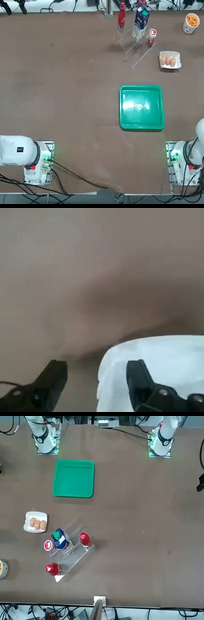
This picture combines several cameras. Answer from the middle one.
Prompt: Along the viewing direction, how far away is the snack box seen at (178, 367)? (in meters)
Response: 0.173 meters.

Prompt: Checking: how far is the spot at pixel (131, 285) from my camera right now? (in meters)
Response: 0.155 meters.

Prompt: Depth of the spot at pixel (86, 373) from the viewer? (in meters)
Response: 0.183 meters.

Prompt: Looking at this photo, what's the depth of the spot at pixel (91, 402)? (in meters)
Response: 0.194 meters.

